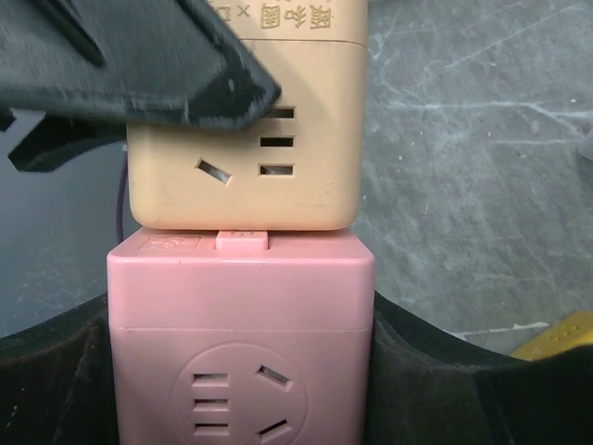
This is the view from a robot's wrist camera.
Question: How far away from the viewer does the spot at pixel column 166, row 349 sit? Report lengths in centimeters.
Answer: 8.4 cm

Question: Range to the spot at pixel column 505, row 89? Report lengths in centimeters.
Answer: 32.3 cm

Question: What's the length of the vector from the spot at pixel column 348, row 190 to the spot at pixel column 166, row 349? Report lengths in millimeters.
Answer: 53 mm

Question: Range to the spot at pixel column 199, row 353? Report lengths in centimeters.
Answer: 8.4 cm

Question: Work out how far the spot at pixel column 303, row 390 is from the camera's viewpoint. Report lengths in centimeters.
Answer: 8.8 cm

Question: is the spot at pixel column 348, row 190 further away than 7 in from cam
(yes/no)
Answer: No

